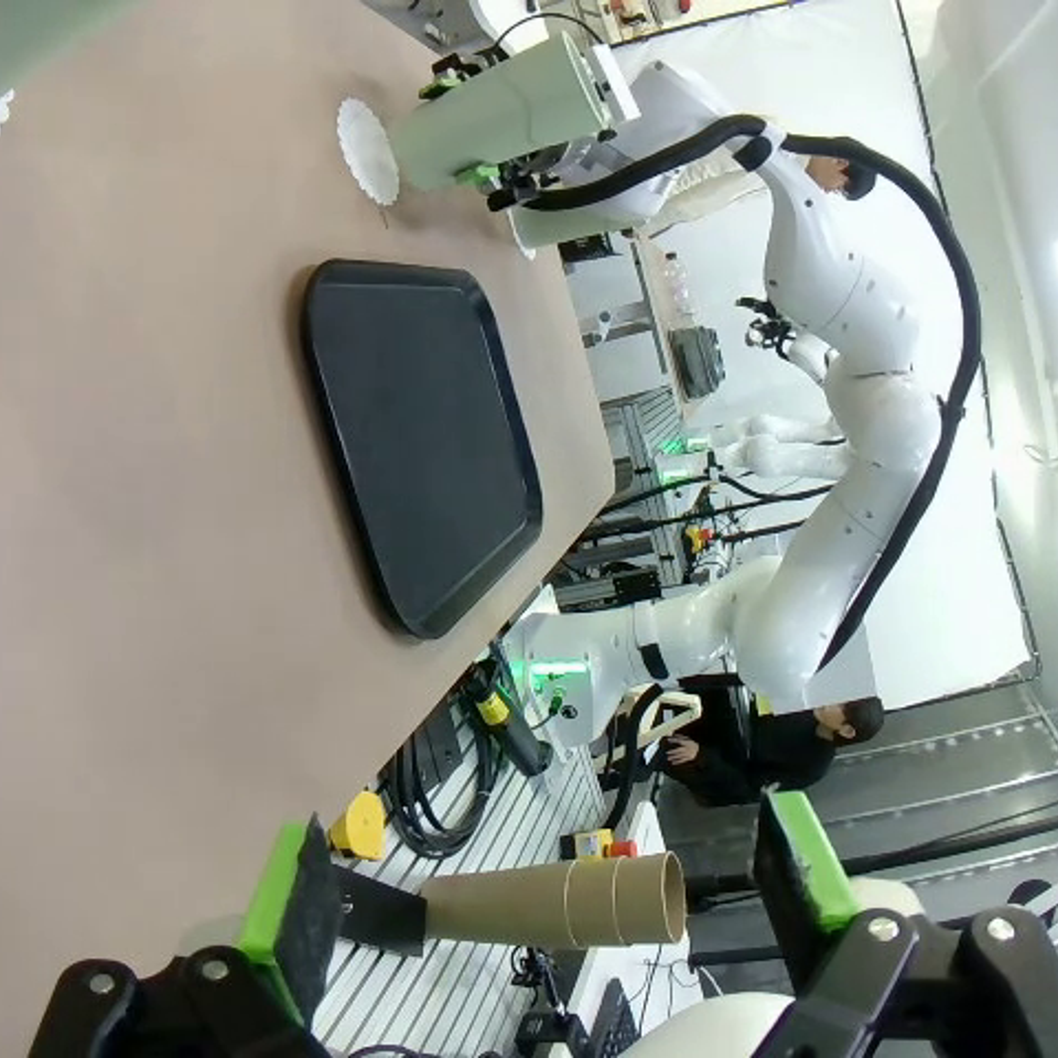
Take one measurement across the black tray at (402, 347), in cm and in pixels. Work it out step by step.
Physical size ≈ 26.8 cm
Edges: (378, 263), (474, 600)
Size in pixels = √((474 − 378)² + (600 − 263)²) = 350 px
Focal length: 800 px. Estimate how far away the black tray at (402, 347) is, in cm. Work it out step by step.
Distance = focal length × physical size / size in pixels = 800 × 26.8 / 350 = 61.3 cm
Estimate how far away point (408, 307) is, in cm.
61.7
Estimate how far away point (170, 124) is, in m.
0.35
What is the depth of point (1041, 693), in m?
3.81
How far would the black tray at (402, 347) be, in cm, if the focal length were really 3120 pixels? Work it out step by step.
Distance = focal length × physical size / size in pixels = 3120 × 26.8 / 350 = 238.9 cm
